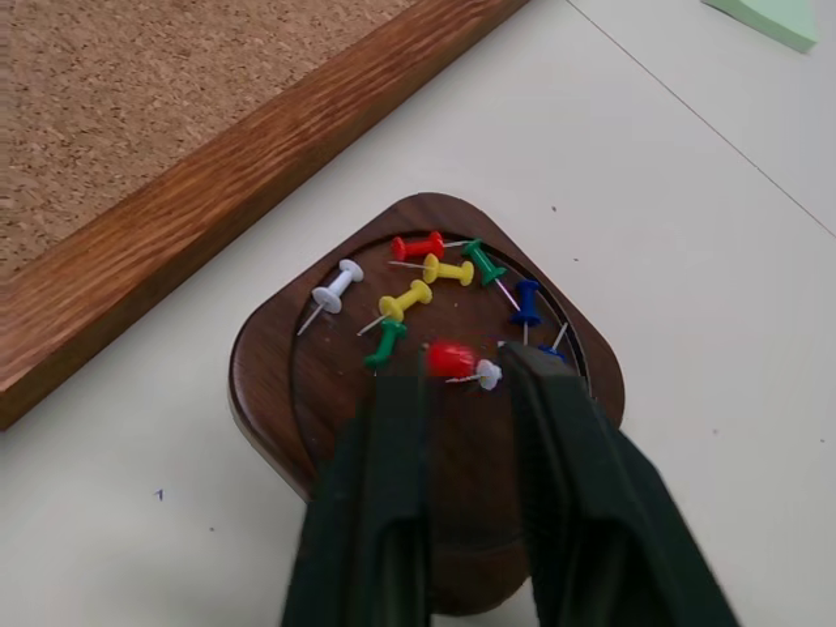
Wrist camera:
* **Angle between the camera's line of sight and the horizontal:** 61 degrees
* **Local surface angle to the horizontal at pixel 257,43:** 2 degrees
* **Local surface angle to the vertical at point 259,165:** 89 degrees
